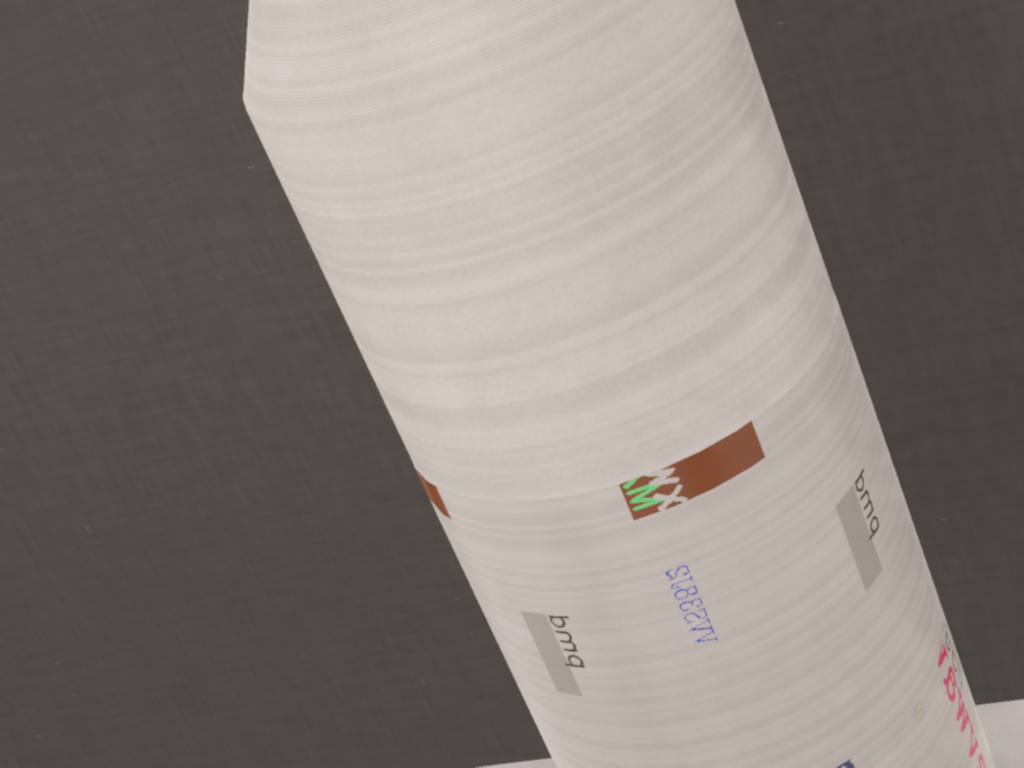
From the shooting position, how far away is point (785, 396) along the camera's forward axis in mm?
346

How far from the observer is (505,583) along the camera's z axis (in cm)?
36.6

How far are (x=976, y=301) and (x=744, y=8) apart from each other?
0.115m

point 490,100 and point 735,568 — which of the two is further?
point 735,568

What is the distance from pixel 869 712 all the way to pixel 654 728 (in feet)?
0.138

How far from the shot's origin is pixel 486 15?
0.306m

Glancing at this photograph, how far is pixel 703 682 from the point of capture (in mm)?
360

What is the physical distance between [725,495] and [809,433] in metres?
0.020

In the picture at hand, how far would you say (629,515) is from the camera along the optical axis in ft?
1.127

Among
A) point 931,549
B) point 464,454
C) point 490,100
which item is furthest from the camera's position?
point 931,549

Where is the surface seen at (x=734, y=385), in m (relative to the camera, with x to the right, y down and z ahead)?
(0.039, 0.000, 0.339)

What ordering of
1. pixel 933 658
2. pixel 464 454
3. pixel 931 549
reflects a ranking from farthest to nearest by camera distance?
pixel 931 549 → pixel 933 658 → pixel 464 454

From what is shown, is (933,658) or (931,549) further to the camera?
(931,549)

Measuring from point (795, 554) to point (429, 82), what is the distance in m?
0.112

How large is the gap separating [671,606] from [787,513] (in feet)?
0.088

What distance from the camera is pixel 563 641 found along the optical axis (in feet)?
1.197

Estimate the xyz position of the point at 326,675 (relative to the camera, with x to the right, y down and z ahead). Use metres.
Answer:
(-0.071, 0.111, 0.740)

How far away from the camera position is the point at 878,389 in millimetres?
613

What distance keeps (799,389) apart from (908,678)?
2.73 inches

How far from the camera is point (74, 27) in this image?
0.614 m

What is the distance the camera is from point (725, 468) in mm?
343

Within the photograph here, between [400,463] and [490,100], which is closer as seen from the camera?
[490,100]

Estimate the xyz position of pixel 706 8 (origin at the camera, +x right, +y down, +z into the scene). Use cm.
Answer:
(3.3, -6.3, 32.6)
